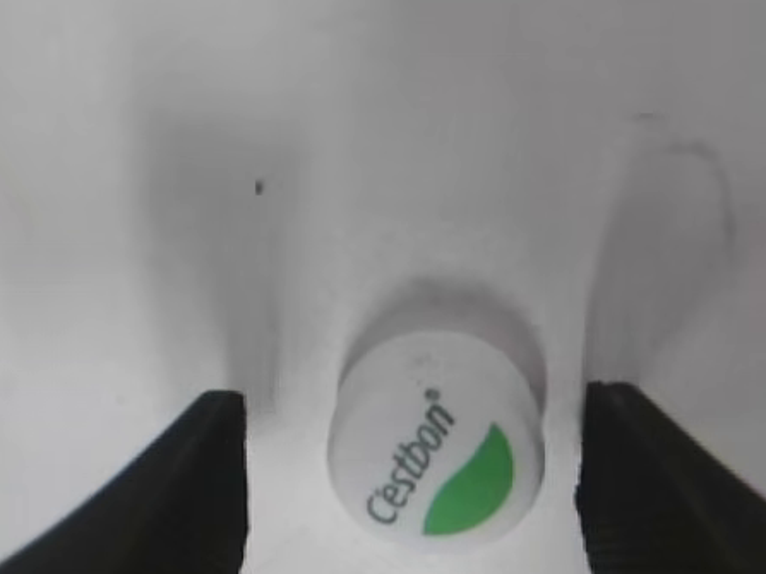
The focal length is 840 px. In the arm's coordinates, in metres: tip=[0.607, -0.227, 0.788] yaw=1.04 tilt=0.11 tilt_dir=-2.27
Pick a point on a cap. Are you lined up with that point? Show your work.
Cap: at (436, 453)
Spot straight below the gripper: (415, 450)
Offset right in the image ≈ 0.003 m
Offset up in the image ≈ 0.006 m
Image right, in the arm's axes = (cos(yaw), sin(yaw)) = (cos(1.04), sin(1.04)) = (0.506, 0.862)
Image up, in the arm's axes = (-sin(yaw), cos(yaw)) = (-0.862, 0.506)
Move = offset right × image right + offset up × image up = 0.003 × (0.506, 0.862) + 0.006 × (-0.862, 0.506) = (-0.004, 0.006) m
Target = tip + move = (0.607, -0.227) + (-0.004, 0.006) = (0.603, -0.221) m
Length of the move = √((-0.004)² + 0.006²) = 0.007 m
Lined up (within 0.02 m)? 0.007 < 0.02, so yes
